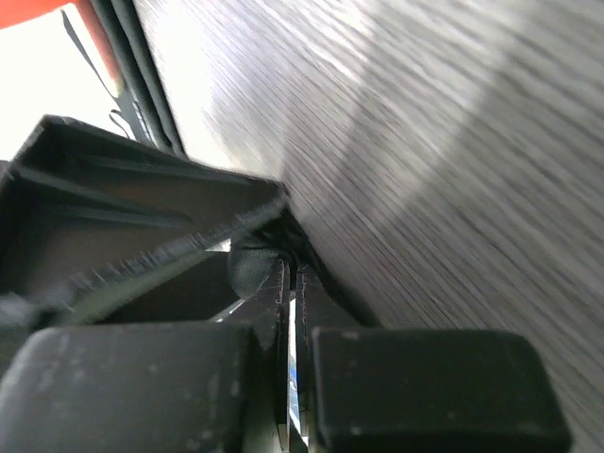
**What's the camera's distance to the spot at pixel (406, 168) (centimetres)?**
7.2 centimetres

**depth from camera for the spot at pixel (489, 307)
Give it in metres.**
0.070 metres

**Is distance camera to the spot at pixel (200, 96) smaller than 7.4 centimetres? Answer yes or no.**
no

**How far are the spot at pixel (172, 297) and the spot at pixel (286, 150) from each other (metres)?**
0.091 metres

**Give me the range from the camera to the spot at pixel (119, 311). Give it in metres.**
0.159 metres

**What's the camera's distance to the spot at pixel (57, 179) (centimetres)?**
11.0 centimetres

